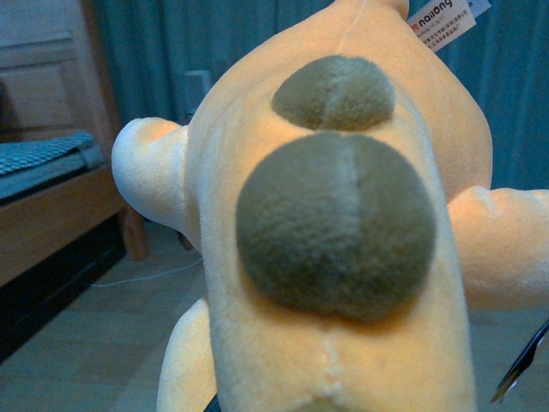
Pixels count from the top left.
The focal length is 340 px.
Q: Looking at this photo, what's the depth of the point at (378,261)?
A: about 1.8 inches
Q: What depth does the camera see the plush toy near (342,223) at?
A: about 1.8 inches
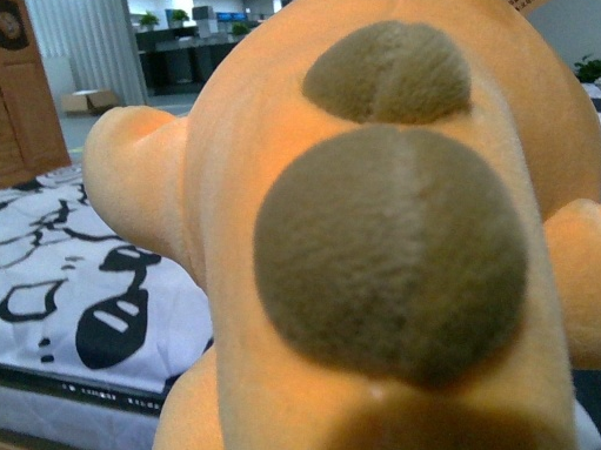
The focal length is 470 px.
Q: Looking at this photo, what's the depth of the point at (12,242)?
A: about 24.1 inches
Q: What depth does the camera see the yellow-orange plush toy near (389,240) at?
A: about 1.9 inches
